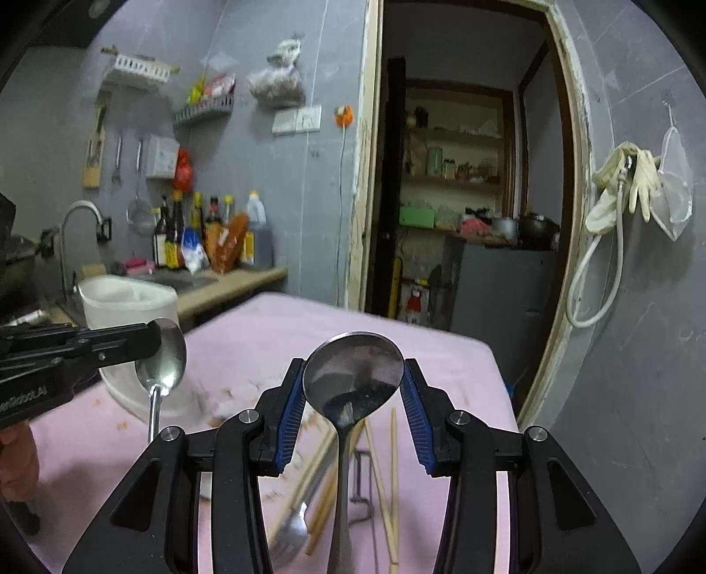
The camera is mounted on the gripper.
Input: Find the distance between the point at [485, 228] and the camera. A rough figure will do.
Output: It's about 1.61 m away.
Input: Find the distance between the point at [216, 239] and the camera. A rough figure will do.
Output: It's about 0.87 m away.
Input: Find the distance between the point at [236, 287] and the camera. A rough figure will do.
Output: It's about 0.65 m away.
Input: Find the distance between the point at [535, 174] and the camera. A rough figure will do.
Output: It's about 1.26 m away.
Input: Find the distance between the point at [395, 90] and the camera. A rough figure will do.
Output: It's about 1.31 m away.
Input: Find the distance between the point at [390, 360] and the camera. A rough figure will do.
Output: It's about 0.11 m away.
